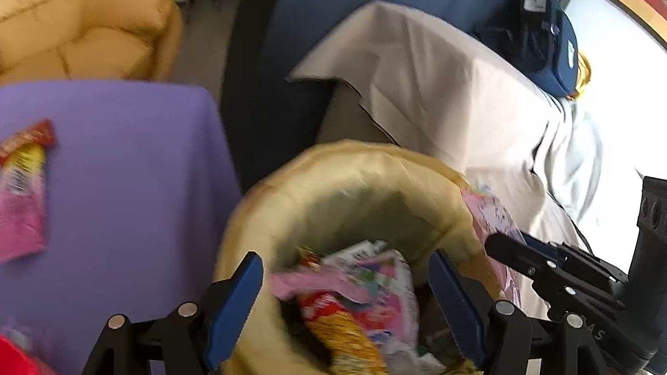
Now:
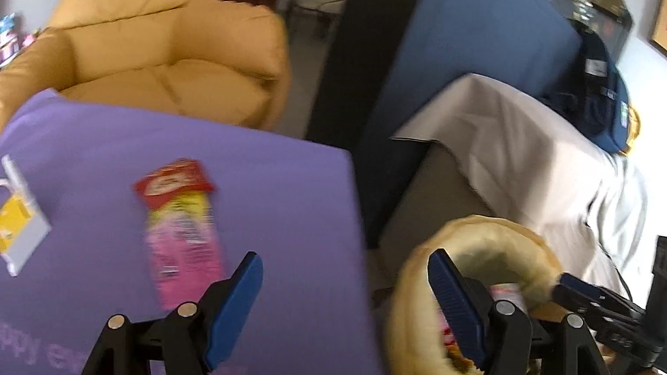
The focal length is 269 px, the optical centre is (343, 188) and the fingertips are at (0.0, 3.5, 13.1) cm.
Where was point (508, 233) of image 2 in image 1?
[404, 165]
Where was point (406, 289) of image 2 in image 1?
[231, 239]
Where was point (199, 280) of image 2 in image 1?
[18, 232]
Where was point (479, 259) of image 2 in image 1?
[364, 202]
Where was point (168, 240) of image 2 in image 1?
out of view
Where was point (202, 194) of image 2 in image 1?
[39, 150]
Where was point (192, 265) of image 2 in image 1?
[13, 218]
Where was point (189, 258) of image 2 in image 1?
[12, 211]
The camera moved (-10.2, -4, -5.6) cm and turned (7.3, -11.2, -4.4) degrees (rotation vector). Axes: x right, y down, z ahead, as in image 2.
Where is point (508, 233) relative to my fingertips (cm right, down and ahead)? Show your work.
Same point in image 1: (404, 165)
Lens distortion: too large to triangulate
Estimated depth ≈ 28.4 cm
Right of the camera ≈ 20.4 cm
Down from the camera ≈ 5.6 cm
From the fingertips = (right, down, depth) − fingertips = (20.4, 5.6, 28.4) − (0.0, 3.5, 13.1) = (20.4, 2.1, 15.3) cm
Would the fingertips close on that exact spot? no
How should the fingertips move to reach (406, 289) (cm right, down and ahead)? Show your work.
Same point in image 1: (231, 239)
Lens distortion: too large to triangulate
Estimated depth ≈ 22.9 cm
Right of the camera ≈ 5.7 cm
Down from the camera ≈ 9.2 cm
From the fingertips = (right, down, depth) − fingertips = (5.7, 9.2, 22.9) − (0.0, 3.5, 13.1) = (5.7, 5.7, 9.8) cm
Would the fingertips close on that exact spot? no
